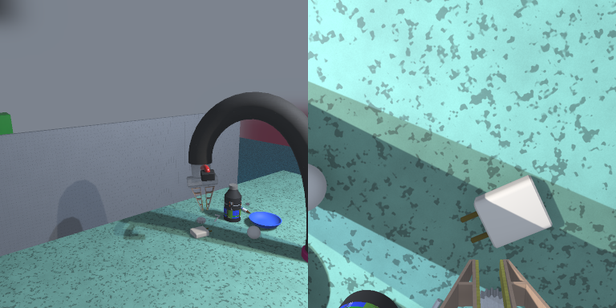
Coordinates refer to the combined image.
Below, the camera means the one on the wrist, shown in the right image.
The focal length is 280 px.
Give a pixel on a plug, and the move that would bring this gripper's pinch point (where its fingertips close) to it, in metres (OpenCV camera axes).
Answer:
(510, 212), offset (0.023, -0.013, 0.067)

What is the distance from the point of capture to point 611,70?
0.645 feet

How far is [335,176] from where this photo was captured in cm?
23.8

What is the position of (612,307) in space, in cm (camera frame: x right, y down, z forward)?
(12.6, 12.9, 22.9)

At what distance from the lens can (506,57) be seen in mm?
204

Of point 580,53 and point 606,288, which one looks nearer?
point 580,53

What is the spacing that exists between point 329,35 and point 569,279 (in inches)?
10.71

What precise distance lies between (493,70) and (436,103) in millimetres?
50

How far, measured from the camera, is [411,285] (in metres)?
0.248

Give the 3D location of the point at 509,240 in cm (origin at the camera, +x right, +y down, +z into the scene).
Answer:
(3.6, 6.5, 21.1)

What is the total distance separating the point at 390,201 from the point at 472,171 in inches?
2.92

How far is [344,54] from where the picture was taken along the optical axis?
0.719 feet

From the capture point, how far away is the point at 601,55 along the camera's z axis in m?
0.196

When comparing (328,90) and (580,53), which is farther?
(328,90)

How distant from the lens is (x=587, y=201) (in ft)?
0.707

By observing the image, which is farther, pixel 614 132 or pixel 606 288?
pixel 606 288

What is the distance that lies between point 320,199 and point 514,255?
0.161m

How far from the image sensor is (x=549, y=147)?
21.2 cm
